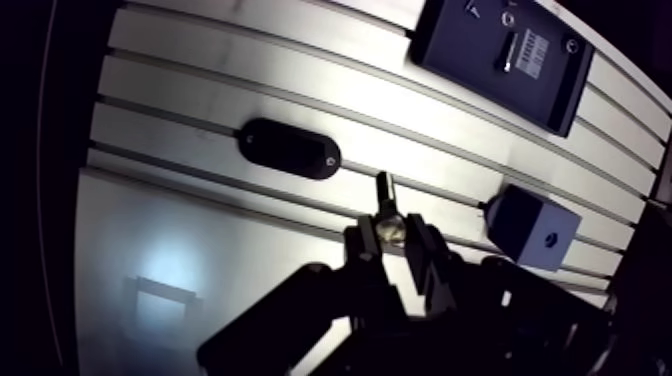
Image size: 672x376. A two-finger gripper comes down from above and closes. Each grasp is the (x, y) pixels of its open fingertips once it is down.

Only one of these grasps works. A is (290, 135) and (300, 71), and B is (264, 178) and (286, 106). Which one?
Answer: B

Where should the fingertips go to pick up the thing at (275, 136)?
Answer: [[280, 178], [300, 116]]

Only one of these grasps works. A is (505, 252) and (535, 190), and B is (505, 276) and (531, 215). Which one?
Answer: A

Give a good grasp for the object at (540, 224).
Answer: [[516, 260], [546, 190]]

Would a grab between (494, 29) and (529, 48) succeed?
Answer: Yes

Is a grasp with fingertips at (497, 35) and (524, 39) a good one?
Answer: Yes

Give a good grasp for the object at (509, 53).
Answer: [[493, 78], [521, 29]]

